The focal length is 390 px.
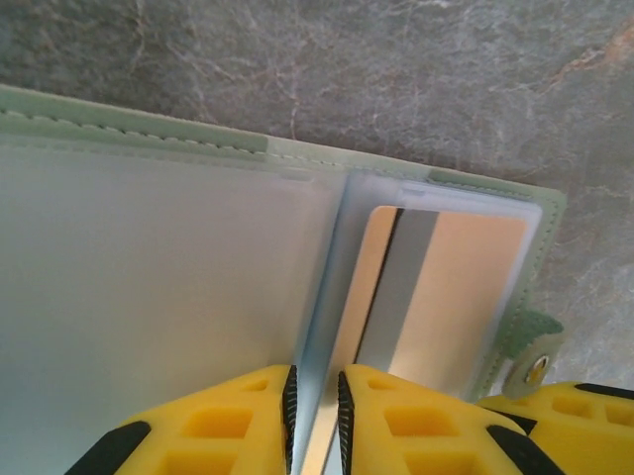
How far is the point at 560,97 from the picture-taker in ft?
0.363

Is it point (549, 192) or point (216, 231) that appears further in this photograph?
point (549, 192)

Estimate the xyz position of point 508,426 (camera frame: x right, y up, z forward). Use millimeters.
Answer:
(32, -31, 64)

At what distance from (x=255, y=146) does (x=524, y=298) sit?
0.115m

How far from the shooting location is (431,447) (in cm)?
5.8

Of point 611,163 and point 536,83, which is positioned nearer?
point 536,83

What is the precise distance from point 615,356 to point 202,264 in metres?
0.229

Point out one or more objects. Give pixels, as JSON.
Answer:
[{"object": "clear plastic leaf", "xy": [312, 336]}]

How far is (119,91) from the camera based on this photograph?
6.2 centimetres

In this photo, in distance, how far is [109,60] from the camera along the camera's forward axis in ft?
0.198

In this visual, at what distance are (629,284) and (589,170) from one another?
0.277 ft

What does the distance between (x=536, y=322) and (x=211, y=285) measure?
0.364 feet

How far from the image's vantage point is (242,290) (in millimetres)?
83

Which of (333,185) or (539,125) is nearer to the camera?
(333,185)

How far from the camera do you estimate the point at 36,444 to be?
7.3 centimetres

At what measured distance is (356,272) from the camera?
0.088 metres

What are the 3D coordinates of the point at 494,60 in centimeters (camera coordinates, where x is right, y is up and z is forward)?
(4.5, 4.4, 9.5)

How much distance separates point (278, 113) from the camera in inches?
2.97
